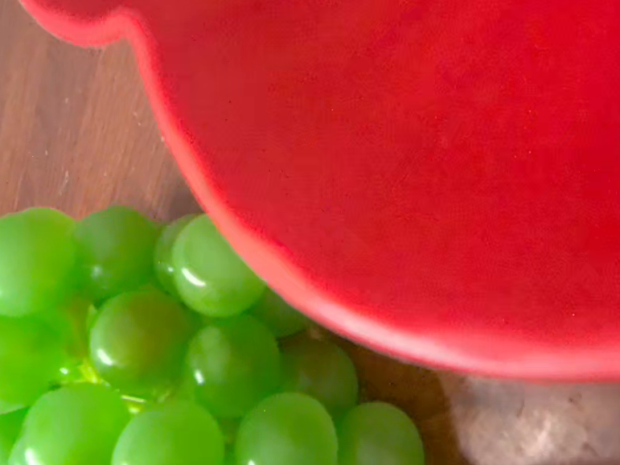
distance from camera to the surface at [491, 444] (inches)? 3.8 inches
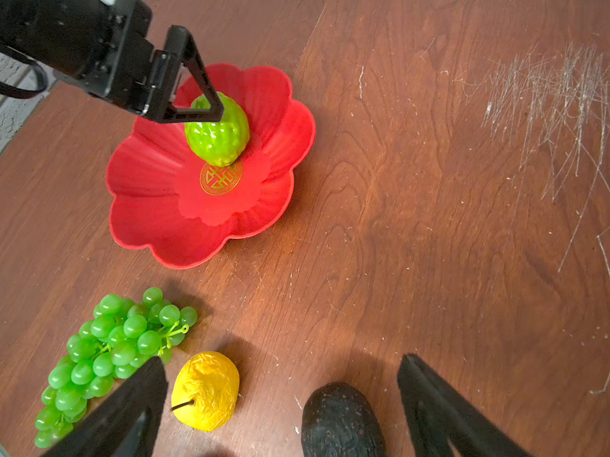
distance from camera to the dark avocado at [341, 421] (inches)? 6.7 inches
